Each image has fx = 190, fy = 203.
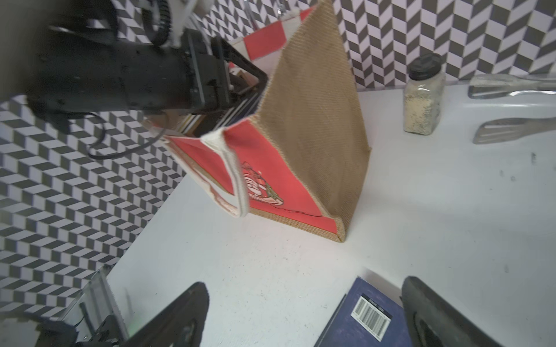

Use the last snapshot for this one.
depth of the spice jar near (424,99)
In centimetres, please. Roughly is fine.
31 centimetres

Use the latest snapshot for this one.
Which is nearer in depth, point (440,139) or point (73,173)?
point (440,139)

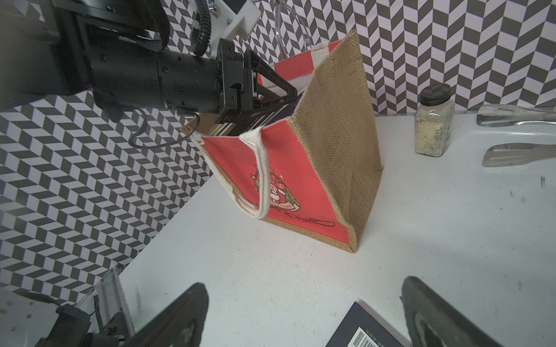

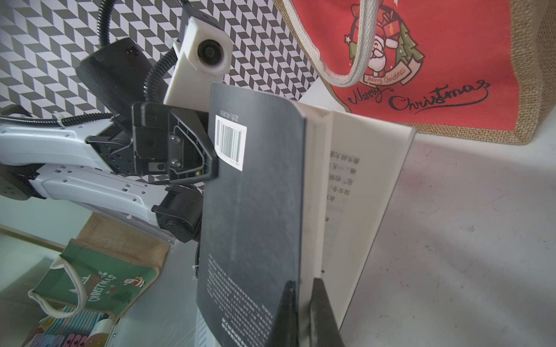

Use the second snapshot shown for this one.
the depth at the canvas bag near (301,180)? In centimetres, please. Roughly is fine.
24 centimetres

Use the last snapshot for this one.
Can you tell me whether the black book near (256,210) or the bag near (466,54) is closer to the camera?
the black book

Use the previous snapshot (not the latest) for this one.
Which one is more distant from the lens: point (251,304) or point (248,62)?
point (251,304)

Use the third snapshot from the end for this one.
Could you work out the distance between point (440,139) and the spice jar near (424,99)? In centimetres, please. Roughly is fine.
8 centimetres

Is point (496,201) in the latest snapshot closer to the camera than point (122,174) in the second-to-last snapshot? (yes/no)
yes

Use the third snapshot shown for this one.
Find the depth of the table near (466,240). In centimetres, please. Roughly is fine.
16 centimetres

